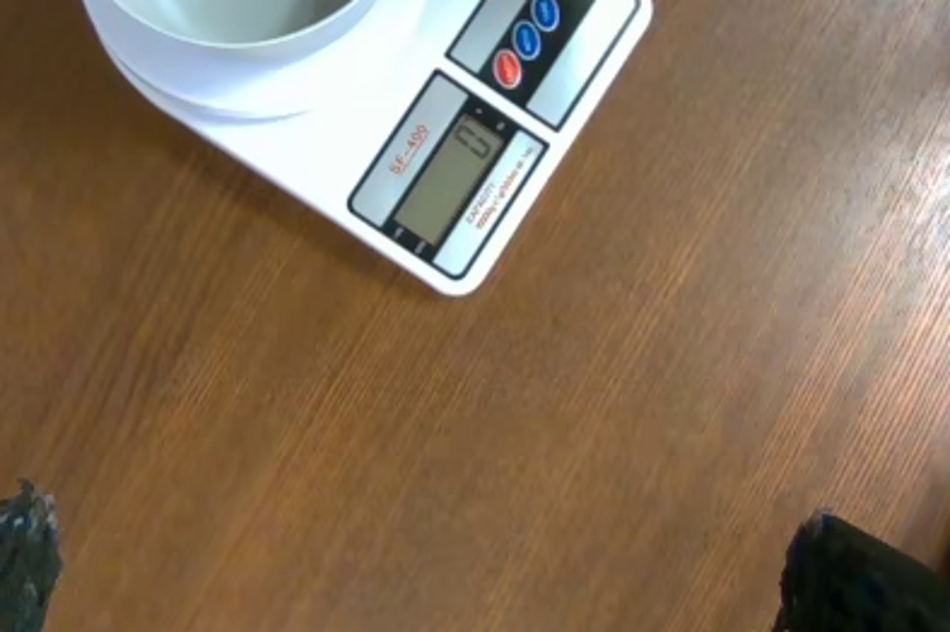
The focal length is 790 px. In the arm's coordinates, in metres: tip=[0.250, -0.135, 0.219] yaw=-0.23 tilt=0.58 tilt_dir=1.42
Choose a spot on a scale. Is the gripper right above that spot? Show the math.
Scale: pixel (456, 104)
Going straight down, the gripper lands at: (457, 424)
Error right in the picture ≈ -0.001 m
Error up in the picture ≈ 0.128 m
Picture right, in the arm's axes = (cos(yaw), sin(yaw)) = (cos(-0.23), sin(-0.23)) = (0.974, -0.228)
Picture up, in the arm's axes = (-sin(yaw), cos(yaw)) = (0.228, 0.974)
Move = error right * picture right + error up * picture up = -0.001 * (0.974, -0.228) + 0.128 * (0.228, 0.974) = (0.028, 0.125) m
Target = tip + move = (0.250, -0.135) + (0.028, 0.125) = (0.278, -0.010) m
Distance to move = sqrt(0.028^2 + 0.125^2) = 0.128 m
Lined up (within 0.02 m)? 0.128 >= 0.02, so no
